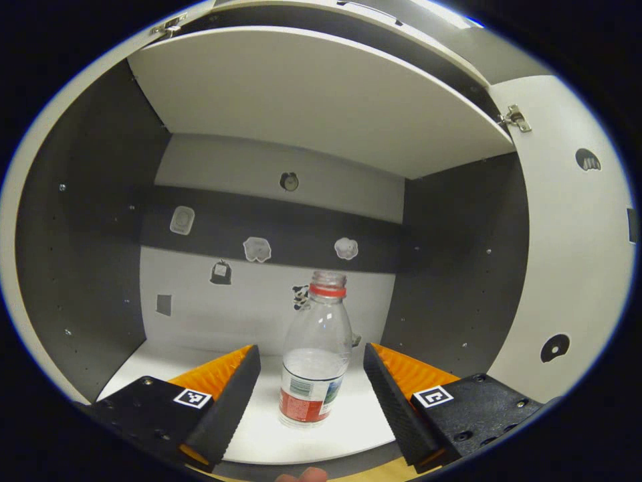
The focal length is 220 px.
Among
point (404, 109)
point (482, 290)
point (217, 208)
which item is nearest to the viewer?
point (404, 109)

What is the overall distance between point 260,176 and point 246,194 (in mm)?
43

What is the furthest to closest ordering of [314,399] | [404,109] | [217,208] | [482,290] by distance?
[217,208], [482,290], [404,109], [314,399]

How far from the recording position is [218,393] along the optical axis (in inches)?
2.76

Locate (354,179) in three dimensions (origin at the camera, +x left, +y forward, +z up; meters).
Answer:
(-0.064, 0.394, 0.134)

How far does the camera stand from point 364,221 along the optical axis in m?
0.399

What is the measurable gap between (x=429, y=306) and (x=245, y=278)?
1.046ft

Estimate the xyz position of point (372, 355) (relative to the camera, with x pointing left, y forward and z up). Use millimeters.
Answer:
(-37, 128, -91)

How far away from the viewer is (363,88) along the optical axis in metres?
0.175

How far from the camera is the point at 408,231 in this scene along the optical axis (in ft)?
1.352

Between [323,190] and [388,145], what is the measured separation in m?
0.145

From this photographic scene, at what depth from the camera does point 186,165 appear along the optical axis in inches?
11.37

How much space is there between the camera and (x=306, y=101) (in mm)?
213

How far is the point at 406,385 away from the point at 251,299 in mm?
303

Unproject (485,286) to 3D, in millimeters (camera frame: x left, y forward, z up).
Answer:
(-228, 226, -70)

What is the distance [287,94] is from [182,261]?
1.035ft

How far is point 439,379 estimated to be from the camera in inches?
3.06

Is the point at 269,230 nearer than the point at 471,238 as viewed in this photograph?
No

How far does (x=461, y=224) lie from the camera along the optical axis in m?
0.287

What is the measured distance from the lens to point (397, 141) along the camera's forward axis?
282mm

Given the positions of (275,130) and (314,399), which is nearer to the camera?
(314,399)

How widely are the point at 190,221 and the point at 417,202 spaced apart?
16.52 inches

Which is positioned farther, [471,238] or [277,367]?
[277,367]
